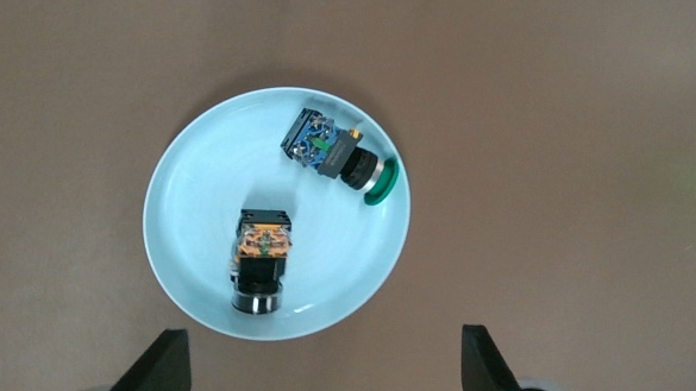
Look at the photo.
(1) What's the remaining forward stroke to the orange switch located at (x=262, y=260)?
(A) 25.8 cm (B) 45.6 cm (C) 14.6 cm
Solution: (C)
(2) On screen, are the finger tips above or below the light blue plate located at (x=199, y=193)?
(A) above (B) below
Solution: (B)
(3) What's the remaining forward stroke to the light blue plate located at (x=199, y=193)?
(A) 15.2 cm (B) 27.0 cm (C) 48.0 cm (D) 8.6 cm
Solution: (A)
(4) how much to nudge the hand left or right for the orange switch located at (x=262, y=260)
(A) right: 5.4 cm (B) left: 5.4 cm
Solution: (B)
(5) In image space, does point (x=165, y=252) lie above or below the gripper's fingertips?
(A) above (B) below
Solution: (A)
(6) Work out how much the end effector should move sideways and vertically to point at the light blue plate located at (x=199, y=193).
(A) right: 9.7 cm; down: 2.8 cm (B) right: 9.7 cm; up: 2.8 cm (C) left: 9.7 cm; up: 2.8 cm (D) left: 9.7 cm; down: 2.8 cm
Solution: (C)
